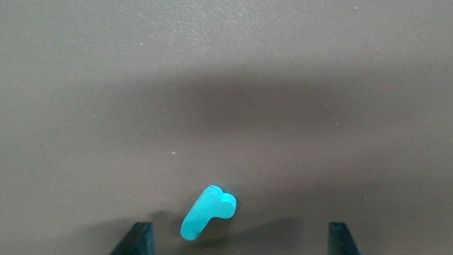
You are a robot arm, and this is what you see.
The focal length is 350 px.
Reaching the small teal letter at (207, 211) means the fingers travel 1.4 cm left, 1.4 cm up and 0.9 cm back.
